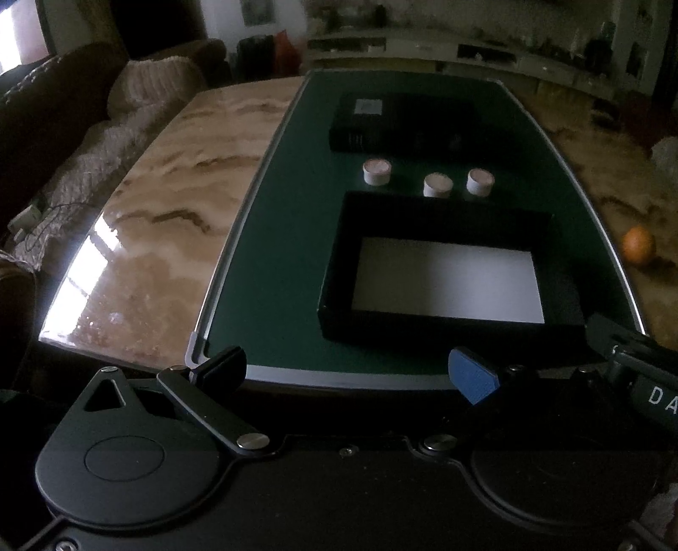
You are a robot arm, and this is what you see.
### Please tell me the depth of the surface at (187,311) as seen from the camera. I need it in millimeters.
about 354 millimeters

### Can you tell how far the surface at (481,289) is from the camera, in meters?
about 0.336 meters

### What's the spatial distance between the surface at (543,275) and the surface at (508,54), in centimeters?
about 202.0 centimeters

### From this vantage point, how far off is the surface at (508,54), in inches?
about 59.0 inches

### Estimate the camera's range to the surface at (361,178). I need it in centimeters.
about 46.3 centimeters

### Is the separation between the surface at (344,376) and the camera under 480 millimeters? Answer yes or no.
yes

